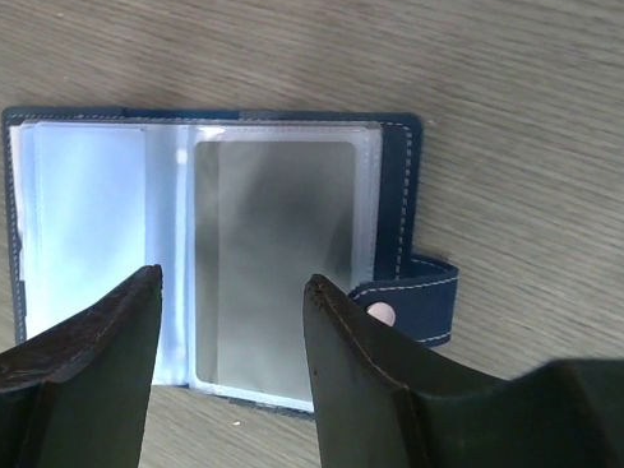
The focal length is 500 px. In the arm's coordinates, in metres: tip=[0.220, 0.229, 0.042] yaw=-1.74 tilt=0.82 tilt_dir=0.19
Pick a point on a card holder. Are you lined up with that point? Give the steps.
Card holder: at (213, 250)
Spot straight below the gripper: (251, 271)
Gap right in the image ~ -0.013 m
Gap up in the image ~ 0.006 m
Image right, in the arm's axes = (cos(yaw), sin(yaw)) = (cos(-1.74), sin(-1.74)) = (-0.168, -0.986)
Image up, in the arm's axes = (-sin(yaw), cos(yaw)) = (0.986, -0.168)
Move = gap right * image right + gap up * image up = -0.013 * (-0.168, -0.986) + 0.006 * (0.986, -0.168) = (0.008, 0.012) m
New position = tip + move = (0.220, 0.229) + (0.008, 0.012) = (0.228, 0.241) m
Distance to move = sqrt(0.008**2 + 0.012**2) = 0.014 m
Lined up (within 0.02 m)? 0.014 < 0.02, so yes
